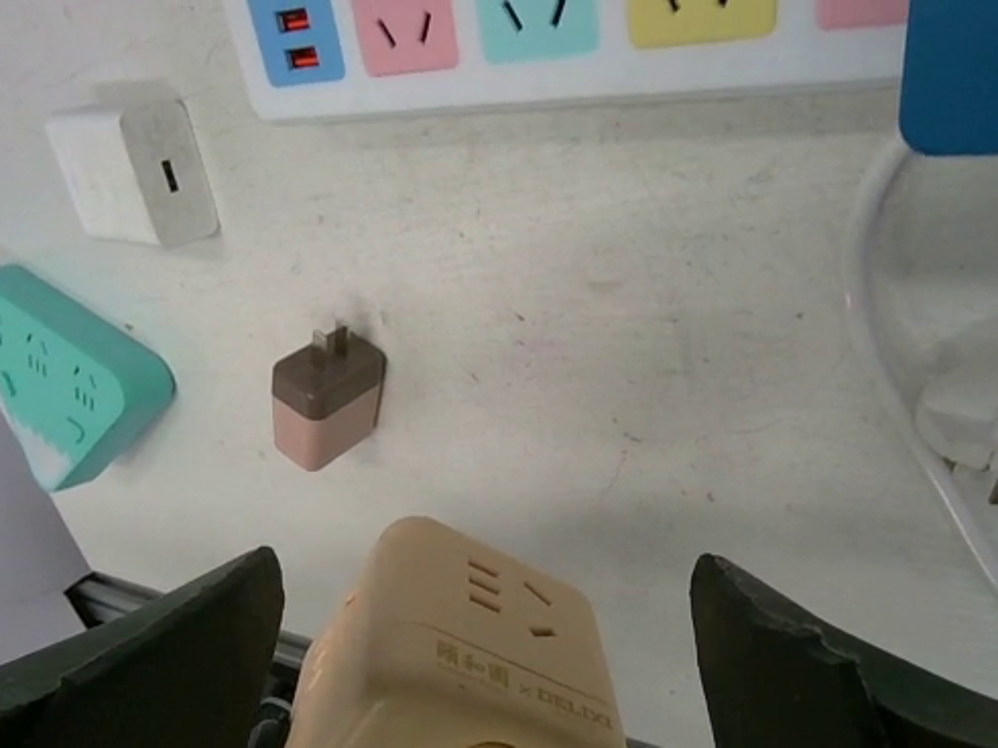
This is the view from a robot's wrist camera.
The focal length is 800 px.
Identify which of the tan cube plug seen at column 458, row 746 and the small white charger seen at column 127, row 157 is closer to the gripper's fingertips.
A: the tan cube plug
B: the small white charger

A

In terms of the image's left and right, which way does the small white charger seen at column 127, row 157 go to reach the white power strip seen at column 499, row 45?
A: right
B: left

A

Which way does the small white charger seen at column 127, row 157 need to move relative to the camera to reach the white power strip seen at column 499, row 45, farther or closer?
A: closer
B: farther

A

